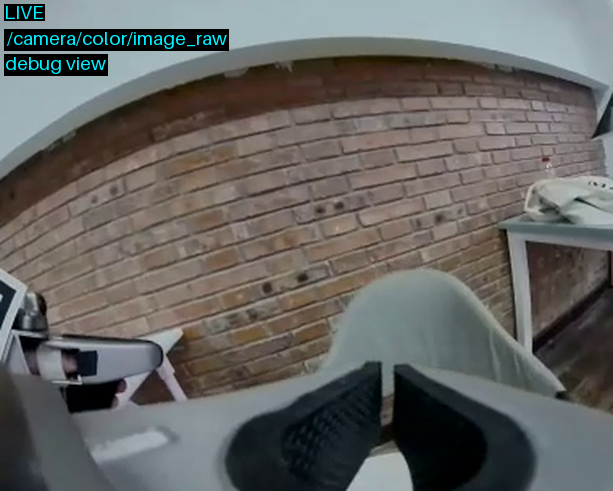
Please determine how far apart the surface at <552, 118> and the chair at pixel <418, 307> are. ~1294 mm
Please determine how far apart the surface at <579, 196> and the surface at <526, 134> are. ~524 mm
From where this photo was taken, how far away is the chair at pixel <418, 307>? ~459 mm
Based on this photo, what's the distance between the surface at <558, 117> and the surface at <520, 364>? ~1378 mm
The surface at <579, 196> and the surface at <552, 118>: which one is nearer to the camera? the surface at <579, 196>
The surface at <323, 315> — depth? ~769 mm
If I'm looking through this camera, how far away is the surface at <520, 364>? ~285 mm
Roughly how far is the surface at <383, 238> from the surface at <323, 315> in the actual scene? ~315 mm
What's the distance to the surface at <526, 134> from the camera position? ~741 mm
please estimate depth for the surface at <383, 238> ~755 mm
